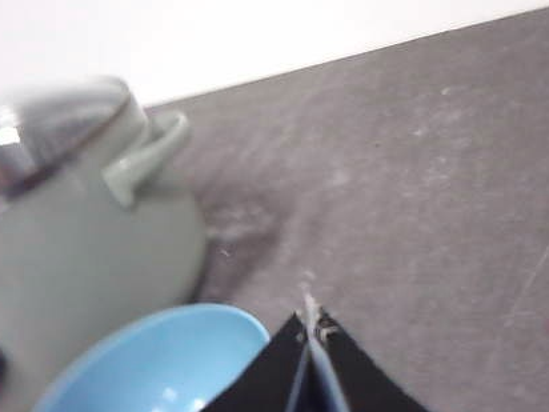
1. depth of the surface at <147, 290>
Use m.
0.355 m.
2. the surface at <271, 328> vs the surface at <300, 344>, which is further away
The surface at <271, 328>.
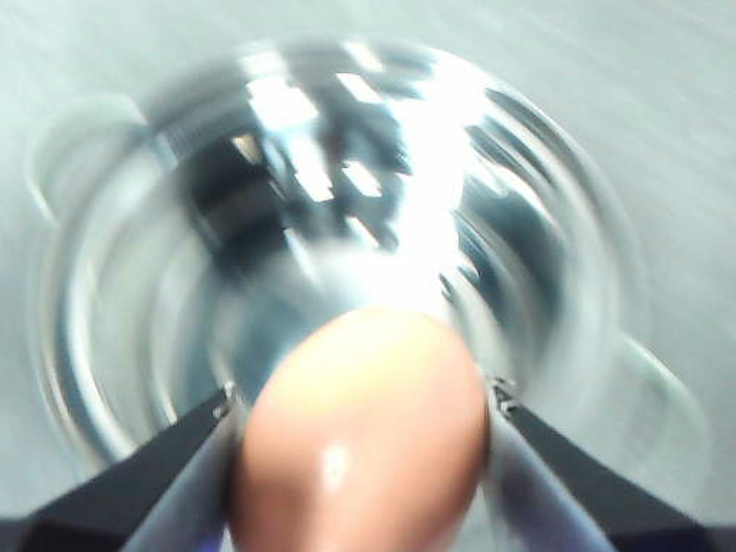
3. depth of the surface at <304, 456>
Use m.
0.102 m.
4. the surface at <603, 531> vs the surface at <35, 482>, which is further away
The surface at <35, 482>.
